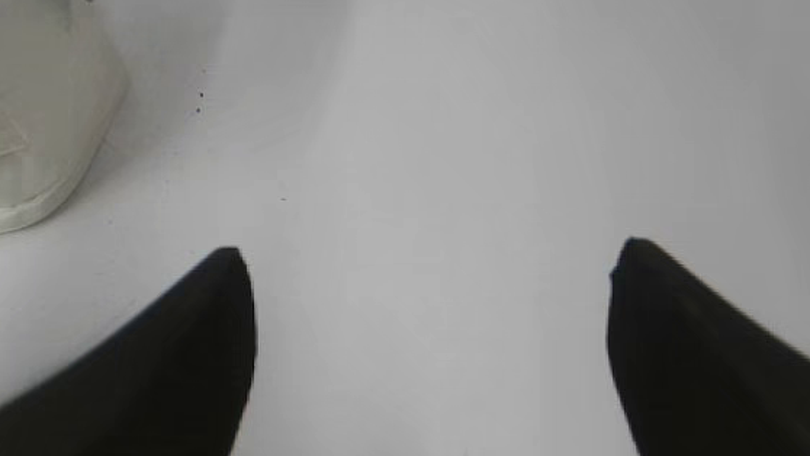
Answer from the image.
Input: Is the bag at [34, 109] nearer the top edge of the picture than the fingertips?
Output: Yes
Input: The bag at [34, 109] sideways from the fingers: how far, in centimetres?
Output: Left 18.7 cm
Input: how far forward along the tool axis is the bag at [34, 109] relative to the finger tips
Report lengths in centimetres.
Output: 22.5 cm
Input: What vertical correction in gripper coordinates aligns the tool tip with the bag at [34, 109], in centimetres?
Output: Down 4.9 cm
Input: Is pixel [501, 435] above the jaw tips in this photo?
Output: No
